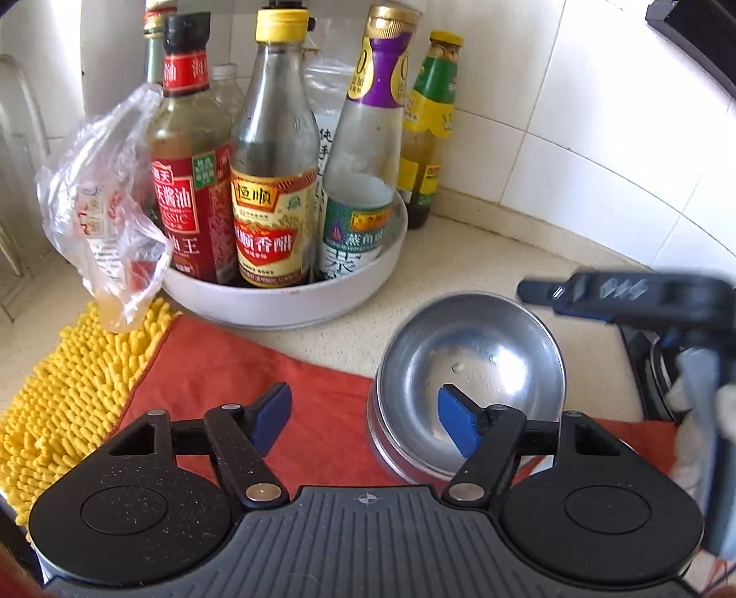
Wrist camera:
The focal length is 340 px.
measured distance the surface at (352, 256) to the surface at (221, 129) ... 149 mm
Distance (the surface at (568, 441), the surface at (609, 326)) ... 431 mm
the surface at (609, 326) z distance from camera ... 393 mm
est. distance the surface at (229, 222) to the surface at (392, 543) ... 253 mm
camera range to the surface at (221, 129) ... 190 mm
